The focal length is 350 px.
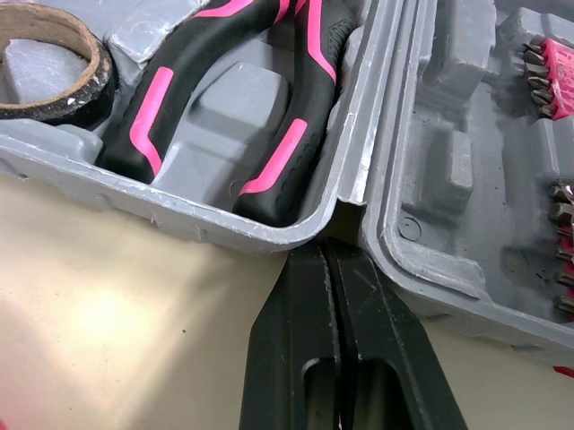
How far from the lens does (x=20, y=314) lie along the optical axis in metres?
0.083

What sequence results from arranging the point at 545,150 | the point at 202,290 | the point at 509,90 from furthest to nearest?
the point at 509,90 → the point at 545,150 → the point at 202,290

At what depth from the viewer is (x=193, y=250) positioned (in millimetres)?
96

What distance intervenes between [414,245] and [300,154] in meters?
0.036

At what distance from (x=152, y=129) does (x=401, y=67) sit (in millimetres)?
78

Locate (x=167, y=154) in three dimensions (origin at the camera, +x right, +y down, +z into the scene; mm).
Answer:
(-36, -18, 100)

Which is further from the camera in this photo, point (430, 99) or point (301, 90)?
point (430, 99)

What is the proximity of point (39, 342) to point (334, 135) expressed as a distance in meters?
0.089

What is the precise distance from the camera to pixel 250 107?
0.106 meters

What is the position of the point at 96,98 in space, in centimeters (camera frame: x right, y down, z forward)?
(-5.2, -3.1, 9.2)

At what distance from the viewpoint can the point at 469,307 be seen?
0.257 ft

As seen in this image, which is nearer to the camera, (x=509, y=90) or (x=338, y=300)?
(x=338, y=300)

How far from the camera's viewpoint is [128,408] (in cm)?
7.8

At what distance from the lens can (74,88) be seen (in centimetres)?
8.7

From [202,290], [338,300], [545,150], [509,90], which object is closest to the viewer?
[338,300]

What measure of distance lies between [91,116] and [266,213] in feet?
0.183

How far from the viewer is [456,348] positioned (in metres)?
0.095

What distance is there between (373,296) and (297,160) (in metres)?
0.040

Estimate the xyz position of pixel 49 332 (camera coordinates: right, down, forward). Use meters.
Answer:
(-0.058, 0.028, 0.082)

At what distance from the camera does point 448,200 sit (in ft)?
0.348

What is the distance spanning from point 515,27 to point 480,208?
9.6 centimetres

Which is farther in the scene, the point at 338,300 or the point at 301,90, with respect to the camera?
the point at 301,90

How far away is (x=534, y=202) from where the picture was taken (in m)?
0.113
